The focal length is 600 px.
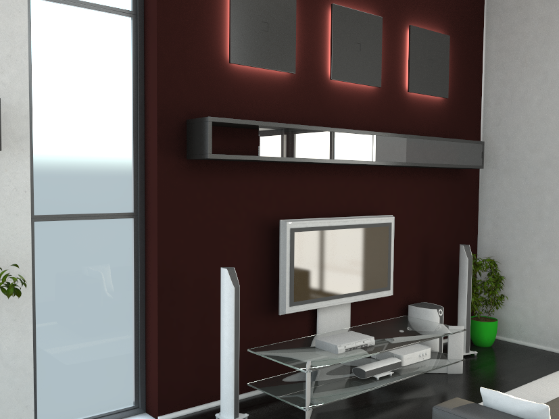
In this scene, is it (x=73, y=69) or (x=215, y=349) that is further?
(x=215, y=349)

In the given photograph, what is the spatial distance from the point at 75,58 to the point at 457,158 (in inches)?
155

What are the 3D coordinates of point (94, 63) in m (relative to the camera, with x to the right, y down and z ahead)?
(-1.32, -1.04, 4.34)

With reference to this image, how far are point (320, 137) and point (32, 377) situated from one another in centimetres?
284

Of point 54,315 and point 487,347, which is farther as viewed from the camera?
point 487,347

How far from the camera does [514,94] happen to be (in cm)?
676

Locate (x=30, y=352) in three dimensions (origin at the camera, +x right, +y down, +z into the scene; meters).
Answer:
(-1.62, 0.93, 3.92)

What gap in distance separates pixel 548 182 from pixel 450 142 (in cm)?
124

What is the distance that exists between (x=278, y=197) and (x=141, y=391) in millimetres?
1925

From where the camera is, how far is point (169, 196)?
4.52 metres

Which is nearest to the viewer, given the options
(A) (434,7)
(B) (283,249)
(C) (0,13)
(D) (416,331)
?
(C) (0,13)

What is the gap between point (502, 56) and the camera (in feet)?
22.5

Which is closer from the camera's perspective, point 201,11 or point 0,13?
point 0,13

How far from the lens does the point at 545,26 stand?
6474mm

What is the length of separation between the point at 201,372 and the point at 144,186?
153 centimetres

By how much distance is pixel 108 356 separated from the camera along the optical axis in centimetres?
449

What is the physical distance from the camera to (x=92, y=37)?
432 centimetres

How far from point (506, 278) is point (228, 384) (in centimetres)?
388

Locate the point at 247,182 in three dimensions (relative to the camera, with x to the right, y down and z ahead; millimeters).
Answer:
(-268, -221, 4965)

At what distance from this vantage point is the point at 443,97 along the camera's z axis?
257 inches

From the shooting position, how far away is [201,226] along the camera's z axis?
15.4ft

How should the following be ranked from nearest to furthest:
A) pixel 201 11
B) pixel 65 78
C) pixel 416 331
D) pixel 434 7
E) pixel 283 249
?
1. pixel 65 78
2. pixel 201 11
3. pixel 283 249
4. pixel 416 331
5. pixel 434 7

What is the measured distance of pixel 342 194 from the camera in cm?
568
